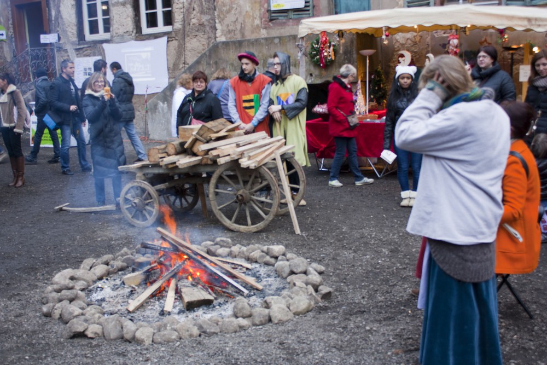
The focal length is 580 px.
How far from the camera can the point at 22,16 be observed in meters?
20.0

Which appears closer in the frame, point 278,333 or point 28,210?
point 278,333

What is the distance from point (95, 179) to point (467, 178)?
19.7 feet

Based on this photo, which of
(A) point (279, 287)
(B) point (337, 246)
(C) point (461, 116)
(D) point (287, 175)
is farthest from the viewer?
(D) point (287, 175)

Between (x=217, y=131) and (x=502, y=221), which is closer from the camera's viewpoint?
(x=502, y=221)

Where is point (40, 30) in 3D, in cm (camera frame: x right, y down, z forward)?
(-829, -542, 2070)

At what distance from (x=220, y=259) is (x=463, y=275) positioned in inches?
104

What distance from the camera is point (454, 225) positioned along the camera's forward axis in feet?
9.20

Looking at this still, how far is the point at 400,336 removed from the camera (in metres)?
3.87

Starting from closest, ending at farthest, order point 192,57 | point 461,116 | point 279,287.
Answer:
point 461,116 < point 279,287 < point 192,57

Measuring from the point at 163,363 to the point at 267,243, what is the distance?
2524 mm

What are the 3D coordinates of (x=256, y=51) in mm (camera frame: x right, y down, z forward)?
(-404, -3078, 13625)

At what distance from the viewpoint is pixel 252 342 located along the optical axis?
387 cm

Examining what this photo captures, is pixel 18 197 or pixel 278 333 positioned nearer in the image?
pixel 278 333

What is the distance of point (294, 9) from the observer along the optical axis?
1452 cm

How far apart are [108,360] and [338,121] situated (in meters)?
5.62

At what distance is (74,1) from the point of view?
712 inches

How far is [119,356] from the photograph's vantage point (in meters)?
3.76

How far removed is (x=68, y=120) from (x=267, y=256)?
266 inches

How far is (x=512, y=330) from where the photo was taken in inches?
154

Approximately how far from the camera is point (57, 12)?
724 inches

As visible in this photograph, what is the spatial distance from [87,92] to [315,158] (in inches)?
211

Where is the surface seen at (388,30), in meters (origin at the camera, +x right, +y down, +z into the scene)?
(2.15, -2.85, 10.88)
